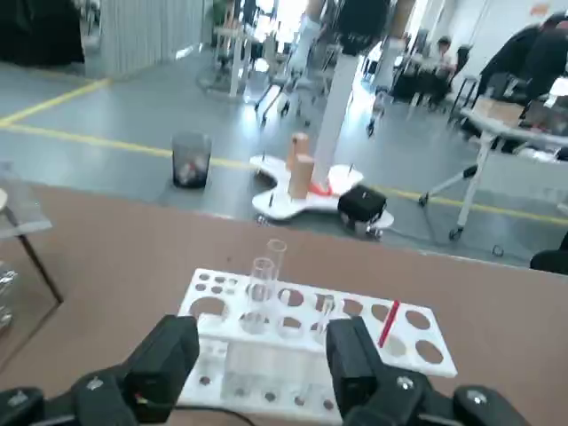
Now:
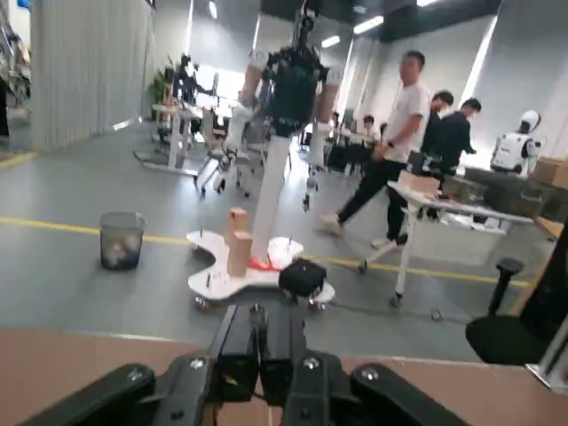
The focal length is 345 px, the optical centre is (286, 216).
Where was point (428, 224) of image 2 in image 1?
[502, 155]
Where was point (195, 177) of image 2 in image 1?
[256, 105]
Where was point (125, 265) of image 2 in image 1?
[195, 184]
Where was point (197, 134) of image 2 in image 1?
[257, 61]
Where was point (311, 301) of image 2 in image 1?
[369, 227]
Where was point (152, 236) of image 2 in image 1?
[218, 159]
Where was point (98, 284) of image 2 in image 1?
[173, 199]
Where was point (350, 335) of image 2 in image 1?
hidden
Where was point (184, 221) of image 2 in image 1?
[246, 146]
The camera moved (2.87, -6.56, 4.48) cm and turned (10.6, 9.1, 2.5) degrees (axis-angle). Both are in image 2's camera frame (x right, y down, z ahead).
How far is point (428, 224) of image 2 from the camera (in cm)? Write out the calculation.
In image 1: (502, 155)
Lens distortion: small
Without the rotation = (502, 155) rotated by (-10.6, -9.1, -2.5) degrees = (428, 214)
Disparity in y = 214 - 224 = -10 px
Pixels from centre = 214 - 216 = -2 px
Depth = (focal length * move down - pixels from centre * move ahead) / disparity = (345 * (-6.56) - (-2) * 4.48) / (-10) = (-2263.2 - (-8.96)) / (-10) = -2254.24 / (-10) = 225.4 cm
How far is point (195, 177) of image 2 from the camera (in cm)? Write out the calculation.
In image 1: (256, 105)
Lens distortion: small
Without the rotation = (256, 105) rotated by (-10.6, -9.1, -2.5) degrees = (198, 173)
Disparity in y = 173 - 177 = -4 px, too small to triangulate
Depth ~ 420.8 cm
